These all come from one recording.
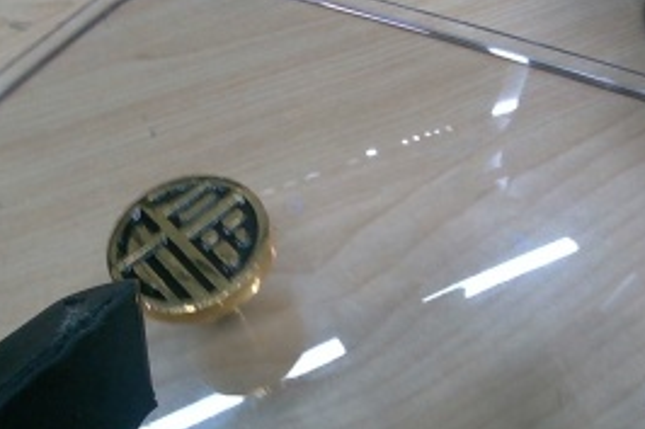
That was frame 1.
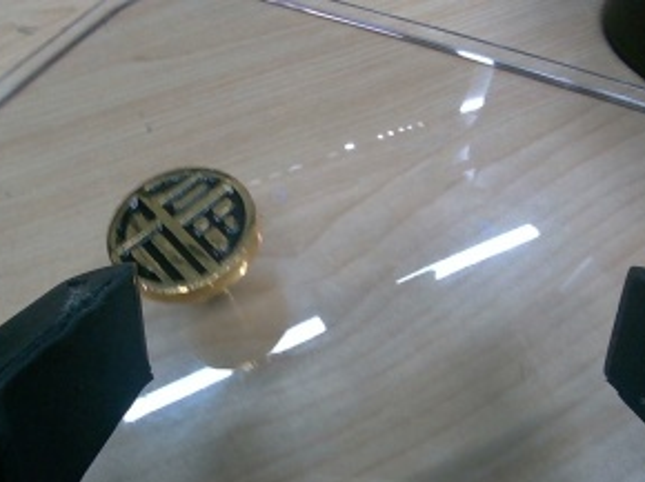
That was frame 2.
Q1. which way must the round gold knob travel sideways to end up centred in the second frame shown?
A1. right

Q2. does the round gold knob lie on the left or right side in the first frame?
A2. left

